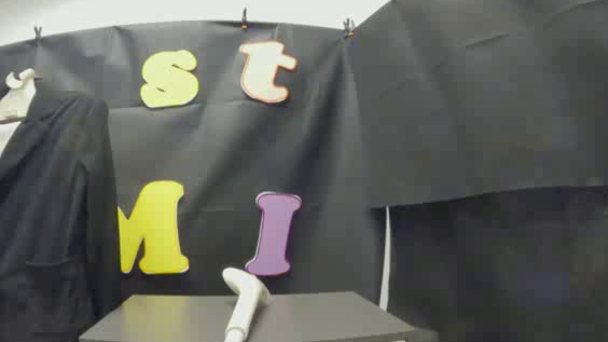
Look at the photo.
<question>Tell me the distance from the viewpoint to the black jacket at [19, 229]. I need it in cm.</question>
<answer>46.4</answer>
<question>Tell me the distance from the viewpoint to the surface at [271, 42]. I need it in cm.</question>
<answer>119.0</answer>
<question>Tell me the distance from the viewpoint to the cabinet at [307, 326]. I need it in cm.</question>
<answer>51.7</answer>
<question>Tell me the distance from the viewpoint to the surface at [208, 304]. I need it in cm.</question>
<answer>61.8</answer>
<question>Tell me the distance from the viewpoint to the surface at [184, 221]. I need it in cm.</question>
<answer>98.9</answer>
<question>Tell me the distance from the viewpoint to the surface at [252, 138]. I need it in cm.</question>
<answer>111.0</answer>
